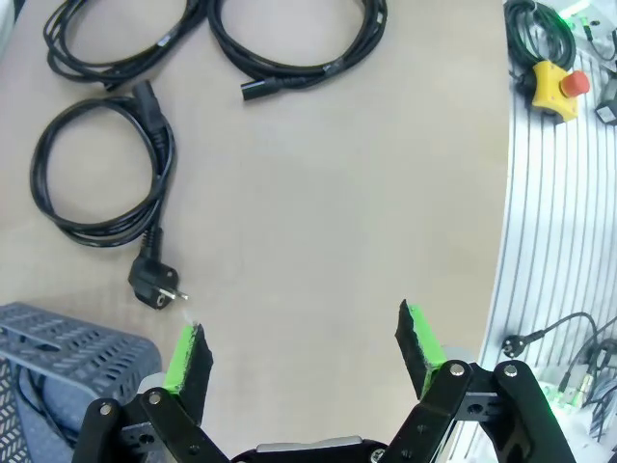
Find the distance between point x=342, y=355 and the camera. Answer in metres. Answer: 0.302
What's the z-distance of point x=130, y=26 from the camera in metres? Answer: 0.277
In three-dimensional space, how far apart are point x=130, y=26 and point x=225, y=352 in metres? Answer: 0.335
Range to point x=225, y=352 in metres? Answer: 0.296
Point x=261, y=313 and point x=512, y=264: which is further from the camera? Answer: point x=512, y=264
